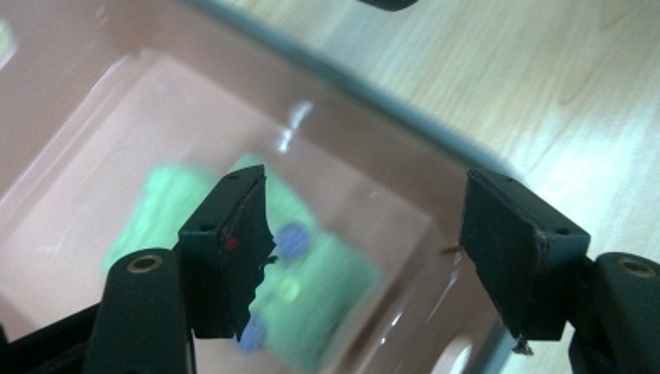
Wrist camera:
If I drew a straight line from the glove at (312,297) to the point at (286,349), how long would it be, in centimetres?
Approx. 2.5 centimetres.
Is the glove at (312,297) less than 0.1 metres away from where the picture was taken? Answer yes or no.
No.
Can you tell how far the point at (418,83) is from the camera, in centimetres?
Approx. 22.6 centimetres.
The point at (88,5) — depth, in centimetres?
Approx. 20.4 centimetres.
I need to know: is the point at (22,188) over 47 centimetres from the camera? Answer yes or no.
No.
